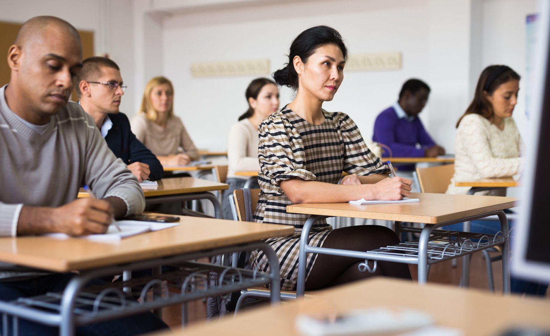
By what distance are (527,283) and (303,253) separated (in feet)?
3.46

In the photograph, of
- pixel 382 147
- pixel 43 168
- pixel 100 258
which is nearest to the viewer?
pixel 100 258

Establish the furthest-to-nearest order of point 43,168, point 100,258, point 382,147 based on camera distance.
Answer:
point 382,147 → point 43,168 → point 100,258

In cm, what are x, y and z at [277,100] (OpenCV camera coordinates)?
(2, -53, 459)

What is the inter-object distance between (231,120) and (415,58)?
2.47 m

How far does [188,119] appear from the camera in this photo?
7766mm

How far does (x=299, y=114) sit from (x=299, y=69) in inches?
7.7

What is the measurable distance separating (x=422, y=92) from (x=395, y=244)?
3.64 metres

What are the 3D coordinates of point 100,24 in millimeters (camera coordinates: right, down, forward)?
(-2224, -1823, 7418)

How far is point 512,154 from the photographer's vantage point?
11.5 feet

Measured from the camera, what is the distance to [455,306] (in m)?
0.81

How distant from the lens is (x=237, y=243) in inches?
52.6

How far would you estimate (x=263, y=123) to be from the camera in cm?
224

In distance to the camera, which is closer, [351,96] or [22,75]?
[22,75]

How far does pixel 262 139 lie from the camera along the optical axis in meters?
2.19

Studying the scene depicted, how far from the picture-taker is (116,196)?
1566 millimetres

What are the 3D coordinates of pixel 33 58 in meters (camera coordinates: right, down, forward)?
(-0.59, -0.27, 1.42)

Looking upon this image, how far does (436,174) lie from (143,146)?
5.22 feet

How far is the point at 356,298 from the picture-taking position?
2.78ft

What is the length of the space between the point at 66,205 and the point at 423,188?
2064mm

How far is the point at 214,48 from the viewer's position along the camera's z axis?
24.6 ft

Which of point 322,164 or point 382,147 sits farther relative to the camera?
point 382,147

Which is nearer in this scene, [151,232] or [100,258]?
[100,258]
